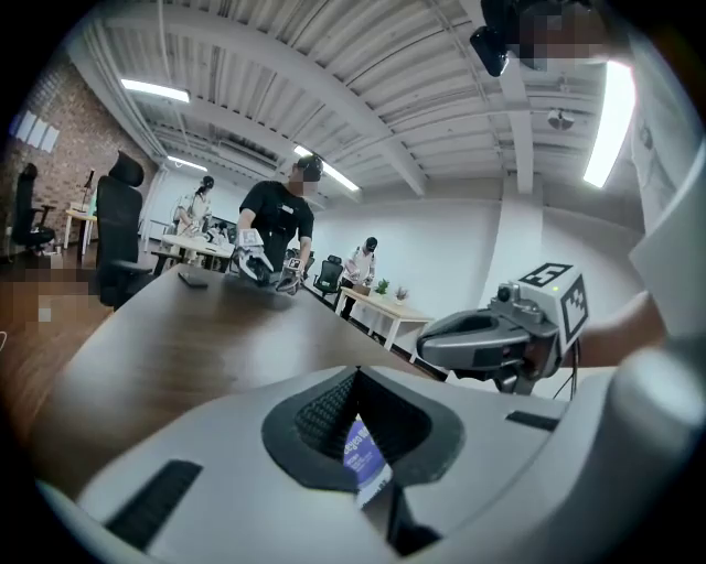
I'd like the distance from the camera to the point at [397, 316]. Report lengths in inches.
Maybe 64.8 in.
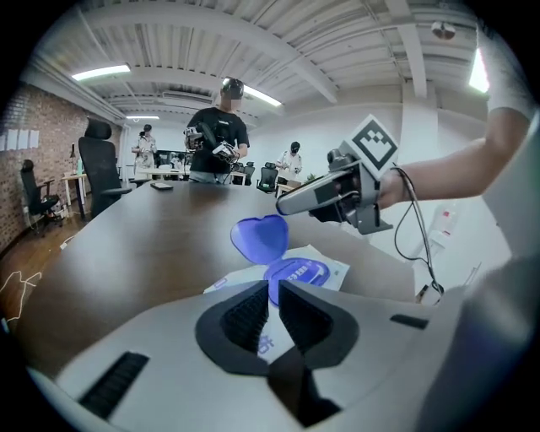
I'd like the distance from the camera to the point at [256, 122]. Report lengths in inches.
Maybe 165.7 in.
